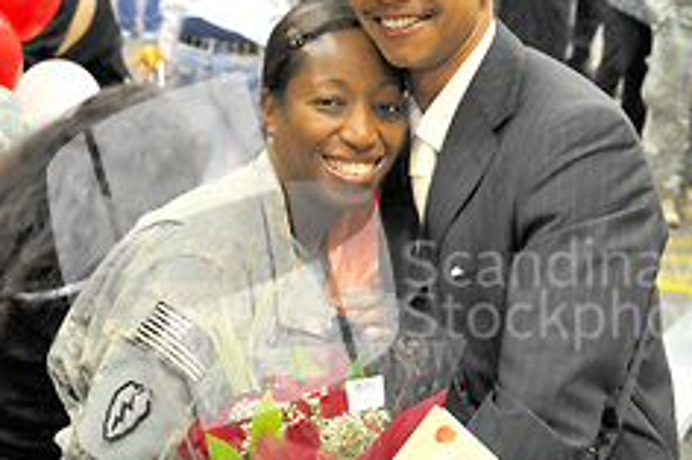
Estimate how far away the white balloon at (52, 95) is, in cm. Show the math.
Endpoints: (24, 118), (95, 79)
Real span ≈ 19.9 cm
Span in the image = √((95 − 24)² + (118 − 79)²) = 81 px
Focal length ≈ 1460 px
Distance from the camera = focal length × real span ÷ span in the image = 1460 × 19.9 ÷ 81 = 358.7 cm
